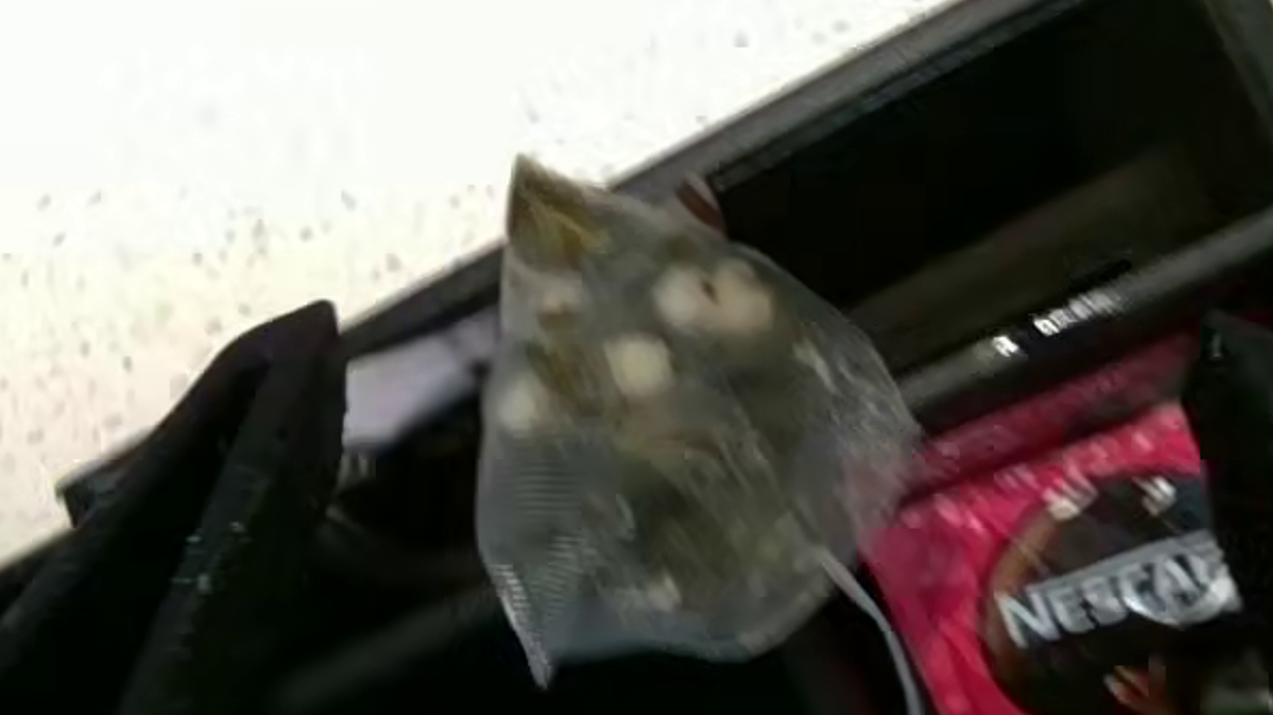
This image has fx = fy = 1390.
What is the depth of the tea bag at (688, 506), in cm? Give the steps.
Actual size: about 4.6 cm
Edges: (670, 653), (724, 235)
Size in the image = sqrt((724 - 670)^2 + (653 - 235)^2) = 421 px
Distance = focal length * actual size / size in the image = 1390 * 4.6 / 421 = 15.2 cm
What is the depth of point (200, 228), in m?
0.294
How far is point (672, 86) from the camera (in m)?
0.280
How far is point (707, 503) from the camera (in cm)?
15.0
